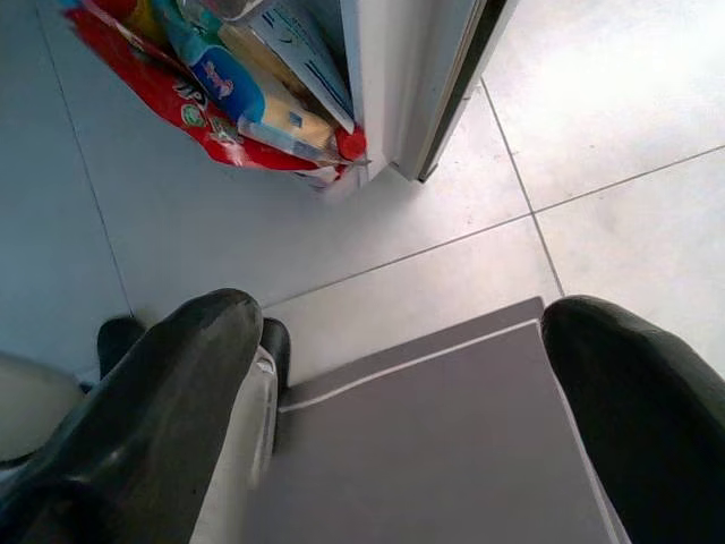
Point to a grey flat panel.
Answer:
(452, 455)

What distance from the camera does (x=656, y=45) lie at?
653 mm

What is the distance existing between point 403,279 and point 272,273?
185 millimetres

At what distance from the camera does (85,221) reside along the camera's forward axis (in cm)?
64.5

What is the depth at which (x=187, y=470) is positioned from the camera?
0.07m

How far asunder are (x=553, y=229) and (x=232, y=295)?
0.63m

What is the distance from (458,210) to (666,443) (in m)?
0.60

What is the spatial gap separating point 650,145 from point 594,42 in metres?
0.17

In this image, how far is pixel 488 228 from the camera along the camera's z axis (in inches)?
25.44

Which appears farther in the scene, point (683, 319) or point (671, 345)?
point (683, 319)

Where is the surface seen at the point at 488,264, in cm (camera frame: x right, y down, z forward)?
(17.6, -0.3, 64.2)

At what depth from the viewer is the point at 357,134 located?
1.053 feet

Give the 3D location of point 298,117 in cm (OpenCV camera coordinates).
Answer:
(-4.4, -10.2, 31.2)

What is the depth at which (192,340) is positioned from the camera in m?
0.07

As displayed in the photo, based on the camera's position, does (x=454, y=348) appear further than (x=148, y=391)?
Yes

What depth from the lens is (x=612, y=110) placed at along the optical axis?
65.0 cm

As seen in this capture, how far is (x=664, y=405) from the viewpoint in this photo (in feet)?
0.22
